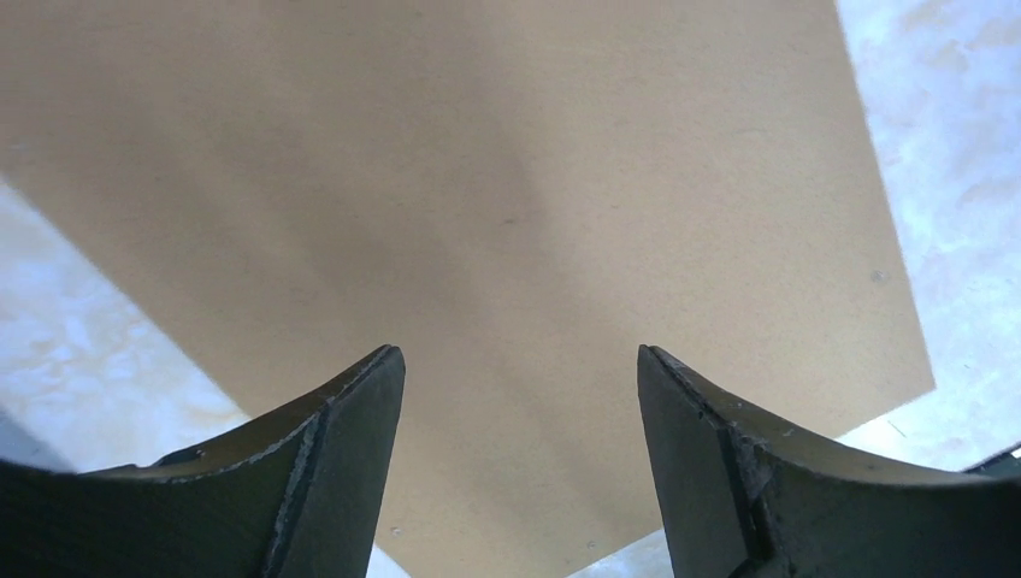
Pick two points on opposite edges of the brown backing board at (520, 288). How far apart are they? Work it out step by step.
True span: about 36.1 cm
Edge pixels: (123, 288), (908, 288)
Span in pixels = 908 - 123 = 785 px
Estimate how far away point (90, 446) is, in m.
0.241
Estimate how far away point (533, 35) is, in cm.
19.5
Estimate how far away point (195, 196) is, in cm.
20.4
